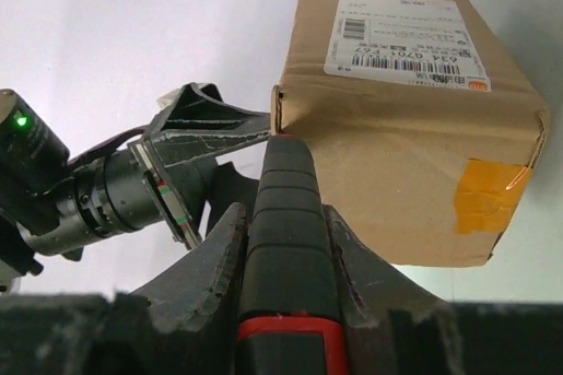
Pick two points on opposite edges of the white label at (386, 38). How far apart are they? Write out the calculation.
Physical size ≈ 7.6 cm
Endpoints: (331, 33), (476, 47)
Size in pixels = √((476 − 331)² + (47 − 33)²) = 146 px
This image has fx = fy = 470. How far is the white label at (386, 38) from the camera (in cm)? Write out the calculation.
Depth = focal length × physical size ÷ size in pixels = 470 × 7.6 ÷ 146 = 24.5 cm
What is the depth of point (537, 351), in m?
0.03
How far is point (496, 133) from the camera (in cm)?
20.0
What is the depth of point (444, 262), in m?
0.25
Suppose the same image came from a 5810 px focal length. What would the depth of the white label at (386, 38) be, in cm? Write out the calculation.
Depth = focal length × physical size ÷ size in pixels = 5810 × 7.6 ÷ 146 = 302.4 cm
